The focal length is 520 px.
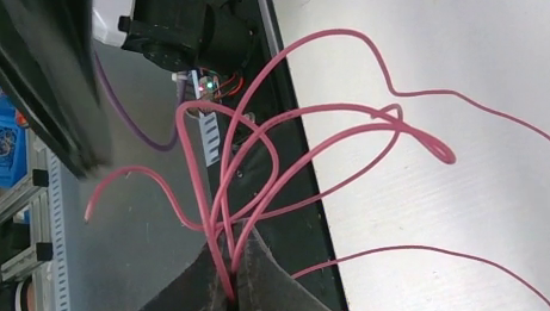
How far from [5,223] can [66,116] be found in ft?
3.071

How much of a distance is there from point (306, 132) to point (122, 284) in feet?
1.093

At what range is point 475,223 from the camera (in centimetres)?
36.3

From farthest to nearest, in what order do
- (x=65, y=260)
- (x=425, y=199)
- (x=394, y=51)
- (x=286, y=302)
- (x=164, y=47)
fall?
(x=65, y=260) → (x=164, y=47) → (x=394, y=51) → (x=425, y=199) → (x=286, y=302)

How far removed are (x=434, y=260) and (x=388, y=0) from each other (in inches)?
8.39

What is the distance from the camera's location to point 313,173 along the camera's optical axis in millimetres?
464

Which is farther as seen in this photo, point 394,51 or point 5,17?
point 394,51

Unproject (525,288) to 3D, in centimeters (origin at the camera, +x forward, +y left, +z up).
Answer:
(33.6, -15.9, -8.5)

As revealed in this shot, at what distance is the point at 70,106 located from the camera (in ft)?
0.321

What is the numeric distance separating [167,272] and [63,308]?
0.257m

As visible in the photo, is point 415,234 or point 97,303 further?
point 97,303

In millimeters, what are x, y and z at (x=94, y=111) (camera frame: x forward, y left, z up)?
(107, 38, 9)

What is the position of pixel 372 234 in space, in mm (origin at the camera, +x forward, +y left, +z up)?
(414, -77, -63)

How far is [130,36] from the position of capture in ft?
1.439

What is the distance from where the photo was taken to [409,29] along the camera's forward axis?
0.420m

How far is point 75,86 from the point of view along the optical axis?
0.102m

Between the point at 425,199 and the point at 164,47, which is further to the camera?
the point at 164,47

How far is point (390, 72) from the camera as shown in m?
0.425

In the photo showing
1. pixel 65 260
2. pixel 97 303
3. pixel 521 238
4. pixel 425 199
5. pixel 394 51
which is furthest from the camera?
pixel 65 260

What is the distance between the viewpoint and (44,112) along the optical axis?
0.096 m

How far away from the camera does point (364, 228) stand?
16.53 inches

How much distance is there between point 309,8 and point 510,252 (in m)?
0.278

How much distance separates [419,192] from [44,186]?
64.8cm
